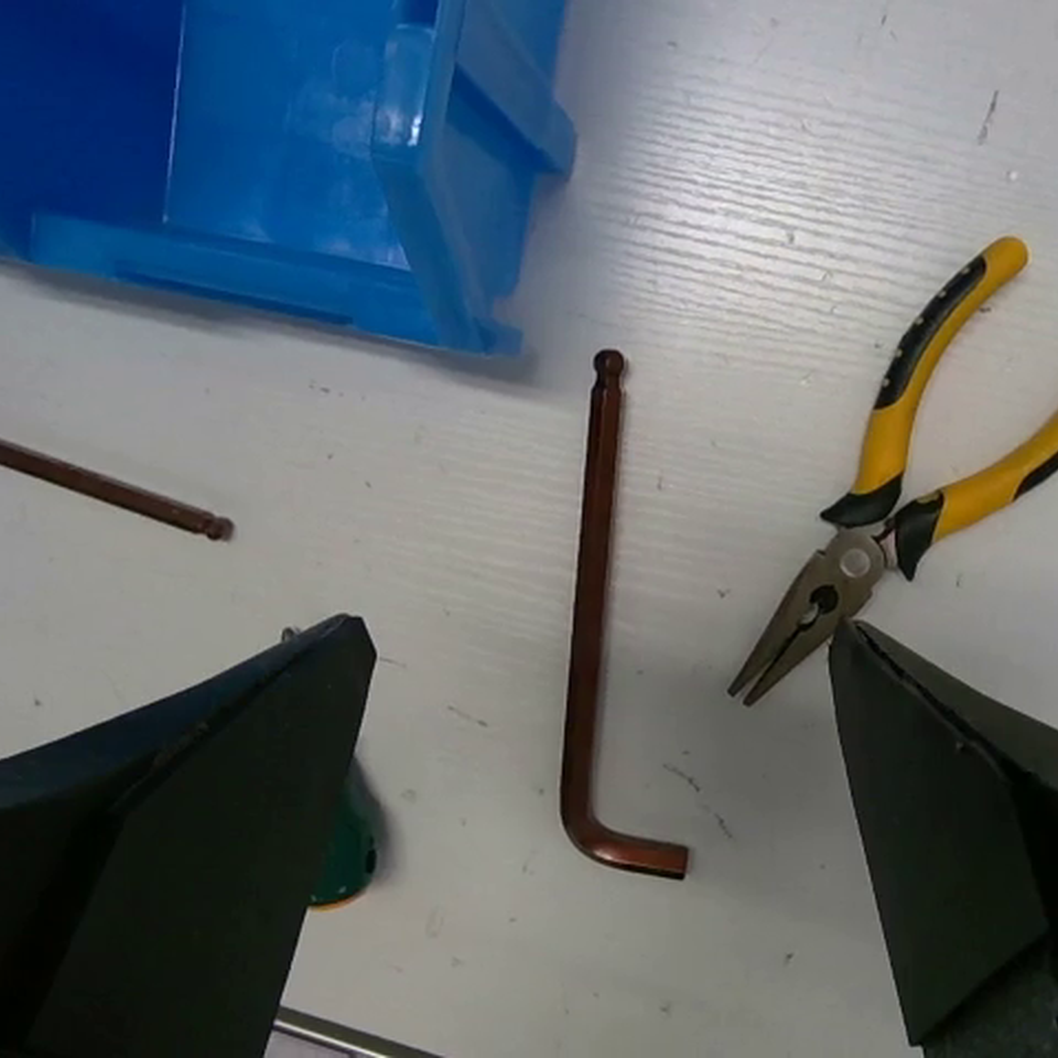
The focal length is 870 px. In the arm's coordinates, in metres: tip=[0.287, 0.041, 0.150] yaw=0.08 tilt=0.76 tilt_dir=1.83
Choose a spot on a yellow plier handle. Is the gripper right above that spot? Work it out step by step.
Yellow plier handle: at (959, 505)
Where the gripper would land: (684, 534)
Error right in the picture ≈ 0.084 m
Error up in the picture ≈ 0.013 m
Picture right, in the arm's axes = (cos(yaw), sin(yaw)) = (cos(0.08), sin(0.08)) = (0.997, 0.080)
Picture up, in the arm's axes = (-sin(yaw), cos(yaw)) = (-0.080, 0.997)
Move = error right × picture right + error up × picture up = 0.084 × (0.997, 0.080) + 0.013 × (-0.080, 0.997) = (0.083, 0.020) m
New position = tip + move = (0.287, 0.041) + (0.083, 0.020) = (0.370, 0.061) m
Length of the move = √(0.083² + 0.020²) = 0.085 m
Lined up (within 0.02 m)? 0.085 ≥ 0.02, so no
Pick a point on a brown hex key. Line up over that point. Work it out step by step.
Brown hex key: at (607, 847)
Where the gripper would land: (684, 534)
Error right in the picture ≈ -0.025 m
Error up in the picture ≈ -0.111 m
Picture right, in the arm's axes = (cos(yaw), sin(yaw)) = (cos(0.08), sin(0.08)) = (0.997, 0.080)
Picture up, in the arm's axes = (-sin(yaw), cos(yaw)) = (-0.080, 0.997)
Move = error right × picture right + error up × picture up = -0.025 × (0.997, 0.080) + (-0.111) × (-0.080, 0.997) = (-0.016, -0.113) m
New position = tip + move = (0.287, 0.041) + (-0.016, -0.113) = (0.271, -0.072) m
Length of the move = √((-0.016)² + (-0.113)²) = 0.114 m
Lined up already (within 0.02 m)? 0.114 ≥ 0.02, so no
